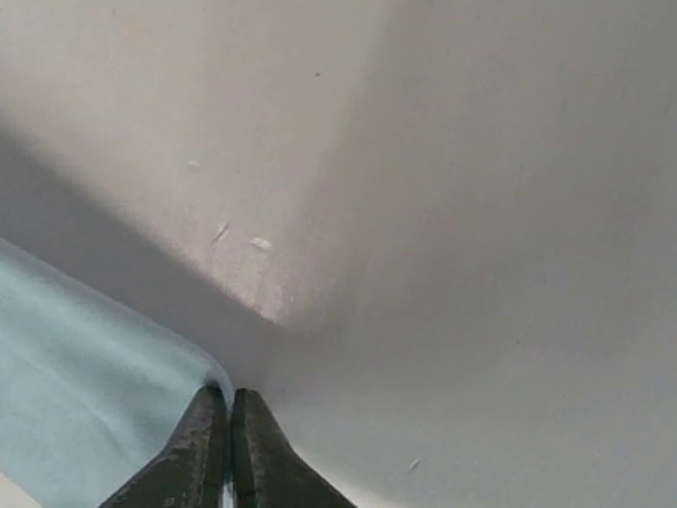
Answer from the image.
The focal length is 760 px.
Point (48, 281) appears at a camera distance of 0.15 meters.
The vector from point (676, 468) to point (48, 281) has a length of 0.12 meters.
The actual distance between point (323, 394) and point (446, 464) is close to 0.03 meters.
